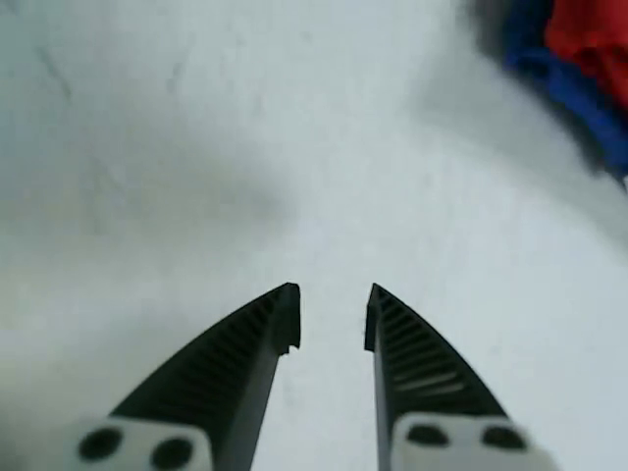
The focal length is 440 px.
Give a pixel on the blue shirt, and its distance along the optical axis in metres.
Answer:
(574,88), 0.158 metres

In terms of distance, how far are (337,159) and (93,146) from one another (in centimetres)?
8.5

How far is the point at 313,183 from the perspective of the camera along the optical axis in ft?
0.55

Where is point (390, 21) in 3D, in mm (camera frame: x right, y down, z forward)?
(31, -78, 168)

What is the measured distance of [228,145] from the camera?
0.522 ft

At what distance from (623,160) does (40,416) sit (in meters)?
0.23

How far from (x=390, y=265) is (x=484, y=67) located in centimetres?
8.7

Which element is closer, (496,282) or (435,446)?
(435,446)

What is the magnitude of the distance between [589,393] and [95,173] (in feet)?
0.73

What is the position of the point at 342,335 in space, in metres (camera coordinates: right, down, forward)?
(0.013, 0.041, 0.173)

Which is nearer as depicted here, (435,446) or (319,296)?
(435,446)

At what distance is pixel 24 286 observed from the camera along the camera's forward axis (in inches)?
5.86

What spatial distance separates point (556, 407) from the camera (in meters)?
0.20

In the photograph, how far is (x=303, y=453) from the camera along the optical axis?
173mm

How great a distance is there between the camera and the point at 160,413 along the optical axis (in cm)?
8.1

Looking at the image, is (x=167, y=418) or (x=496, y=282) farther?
(x=496, y=282)

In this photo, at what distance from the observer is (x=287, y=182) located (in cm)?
16.4

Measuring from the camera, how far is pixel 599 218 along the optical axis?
0.19 metres
